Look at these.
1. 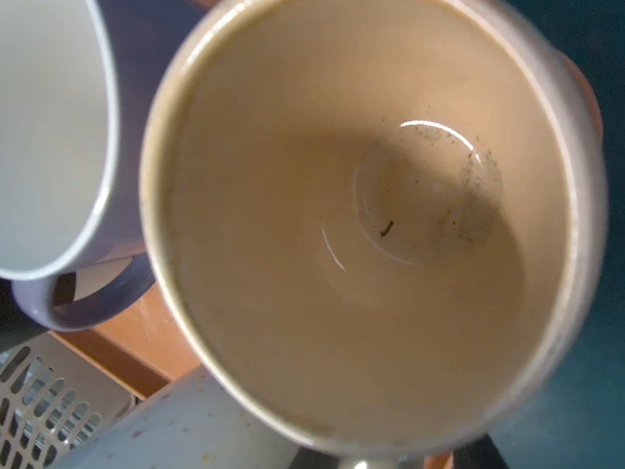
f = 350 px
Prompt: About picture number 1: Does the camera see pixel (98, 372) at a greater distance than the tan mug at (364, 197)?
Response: Yes.

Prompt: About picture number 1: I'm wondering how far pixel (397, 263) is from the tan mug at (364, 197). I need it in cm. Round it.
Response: About 3 cm.

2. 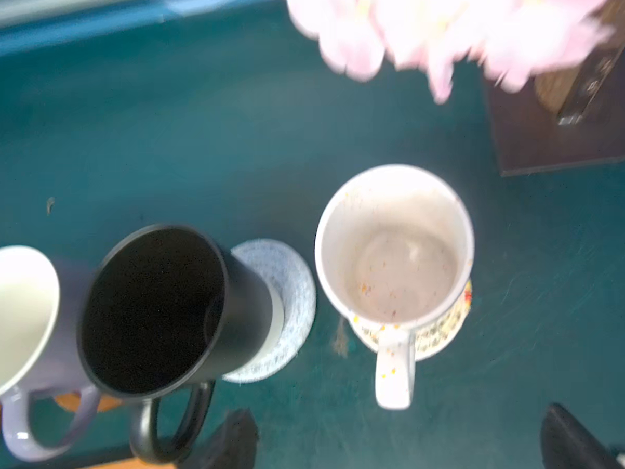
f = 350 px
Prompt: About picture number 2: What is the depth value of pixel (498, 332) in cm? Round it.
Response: About 25 cm.

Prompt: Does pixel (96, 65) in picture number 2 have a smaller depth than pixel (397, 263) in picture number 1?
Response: No.

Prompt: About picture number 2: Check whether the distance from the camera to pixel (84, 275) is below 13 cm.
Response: No.

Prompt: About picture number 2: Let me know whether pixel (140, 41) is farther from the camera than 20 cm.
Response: Yes.

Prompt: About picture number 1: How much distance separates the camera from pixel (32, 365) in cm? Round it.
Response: About 26 cm.

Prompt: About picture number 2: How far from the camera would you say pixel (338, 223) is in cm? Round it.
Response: About 22 cm.

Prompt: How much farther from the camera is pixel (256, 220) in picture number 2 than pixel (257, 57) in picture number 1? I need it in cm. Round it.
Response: 27 cm.

